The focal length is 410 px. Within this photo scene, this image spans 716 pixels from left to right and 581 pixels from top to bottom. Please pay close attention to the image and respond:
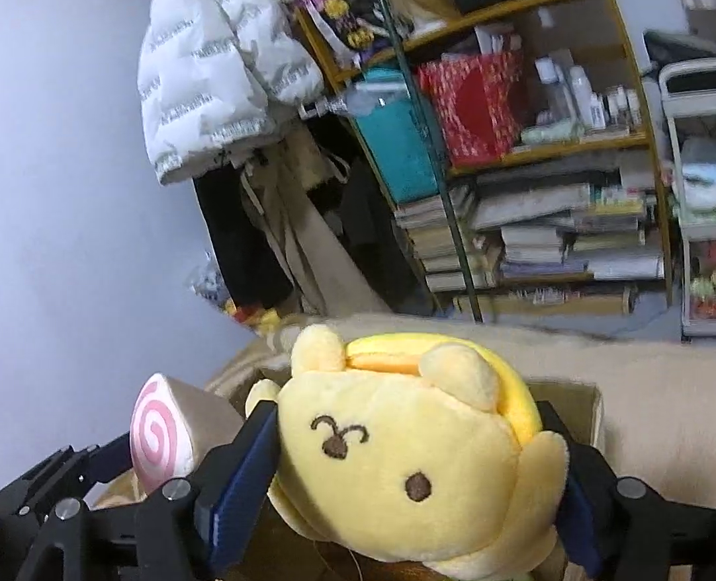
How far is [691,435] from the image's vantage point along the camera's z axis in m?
0.194

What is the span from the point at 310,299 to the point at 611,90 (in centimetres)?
102.0

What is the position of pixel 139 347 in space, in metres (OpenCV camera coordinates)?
(-0.697, 0.174, 1.158)

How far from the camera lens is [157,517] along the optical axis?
0.065 meters

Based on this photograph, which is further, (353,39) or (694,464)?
(353,39)

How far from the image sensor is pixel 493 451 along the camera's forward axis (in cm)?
7.8

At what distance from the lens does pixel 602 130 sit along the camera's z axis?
705 millimetres

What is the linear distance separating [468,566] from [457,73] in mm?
885

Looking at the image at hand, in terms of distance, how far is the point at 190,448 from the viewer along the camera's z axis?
0.502ft

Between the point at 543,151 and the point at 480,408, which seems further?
the point at 543,151

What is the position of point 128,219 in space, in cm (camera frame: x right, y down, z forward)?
(-72.5, -22.2, 112.7)

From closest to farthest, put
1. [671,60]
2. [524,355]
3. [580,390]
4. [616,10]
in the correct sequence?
[580,390] → [524,355] → [671,60] → [616,10]

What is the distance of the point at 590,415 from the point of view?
0.166m

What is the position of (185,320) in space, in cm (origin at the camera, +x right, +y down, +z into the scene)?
(-56.7, 9.6, 125.4)

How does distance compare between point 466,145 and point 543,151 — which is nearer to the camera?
point 543,151

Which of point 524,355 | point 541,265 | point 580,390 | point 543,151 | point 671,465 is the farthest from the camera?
point 541,265

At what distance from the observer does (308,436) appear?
9.8 cm

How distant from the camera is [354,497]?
8.7cm

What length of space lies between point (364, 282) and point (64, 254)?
93.2 cm

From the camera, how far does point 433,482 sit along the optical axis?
7.9cm

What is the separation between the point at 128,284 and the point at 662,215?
4.724 feet

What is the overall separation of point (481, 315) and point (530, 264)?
0.609ft

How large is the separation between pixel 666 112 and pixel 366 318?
0.574 meters
